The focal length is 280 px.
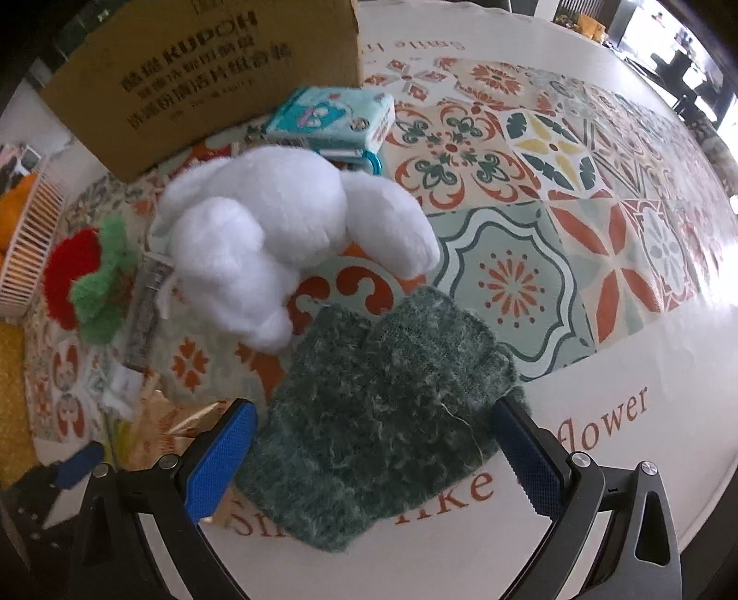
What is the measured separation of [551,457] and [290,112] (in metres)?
0.21

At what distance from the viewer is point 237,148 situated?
15.9cm

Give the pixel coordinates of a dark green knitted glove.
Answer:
(383, 416)

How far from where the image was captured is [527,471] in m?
0.07

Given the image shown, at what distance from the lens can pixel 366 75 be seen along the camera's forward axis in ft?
0.60

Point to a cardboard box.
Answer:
[208,79]

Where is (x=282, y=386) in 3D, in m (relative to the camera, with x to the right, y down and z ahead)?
(-0.038, 0.029, 0.114)

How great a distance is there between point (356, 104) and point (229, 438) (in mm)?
182

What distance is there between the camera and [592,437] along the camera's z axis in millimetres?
120

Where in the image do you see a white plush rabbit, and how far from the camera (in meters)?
(277, 231), 0.095 meters

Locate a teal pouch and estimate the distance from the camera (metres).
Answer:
(332, 120), 0.132 metres

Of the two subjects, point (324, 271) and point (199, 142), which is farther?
point (199, 142)

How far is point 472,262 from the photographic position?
142 millimetres

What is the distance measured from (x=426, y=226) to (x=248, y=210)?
0.07 meters

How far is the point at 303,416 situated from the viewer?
0.11m

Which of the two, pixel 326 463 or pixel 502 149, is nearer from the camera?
pixel 326 463

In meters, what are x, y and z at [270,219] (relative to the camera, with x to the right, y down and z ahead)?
(-0.037, -0.035, 0.093)

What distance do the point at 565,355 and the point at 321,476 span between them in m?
0.14

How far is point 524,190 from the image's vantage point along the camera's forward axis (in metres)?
0.15

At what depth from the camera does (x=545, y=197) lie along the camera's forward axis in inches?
5.90

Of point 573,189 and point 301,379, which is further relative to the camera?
point 573,189
